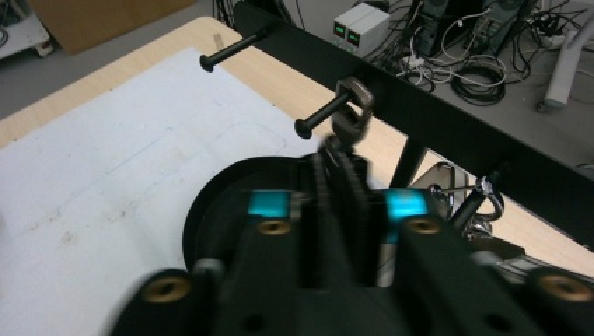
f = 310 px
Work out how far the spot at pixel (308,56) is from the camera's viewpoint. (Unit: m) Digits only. 0.15
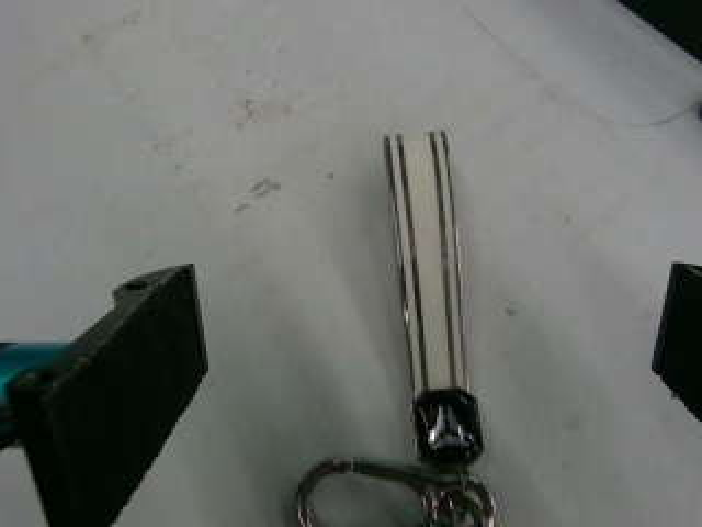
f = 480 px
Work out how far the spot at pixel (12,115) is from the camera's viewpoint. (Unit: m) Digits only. 0.17
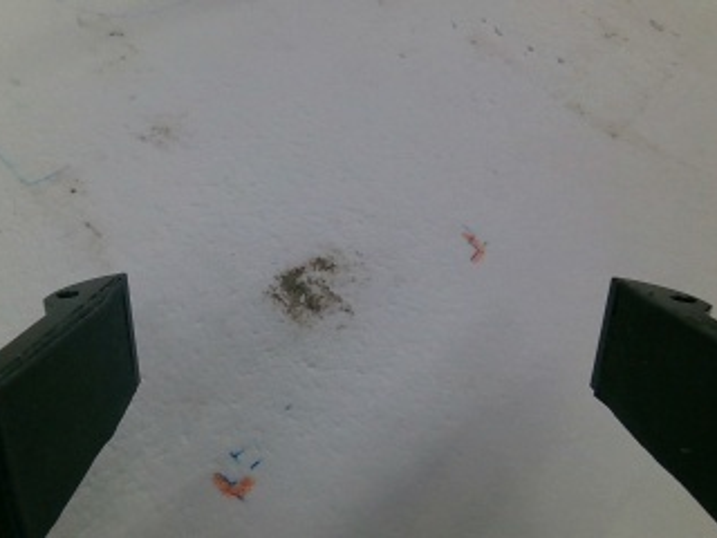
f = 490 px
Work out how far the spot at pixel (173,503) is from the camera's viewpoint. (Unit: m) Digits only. 0.10
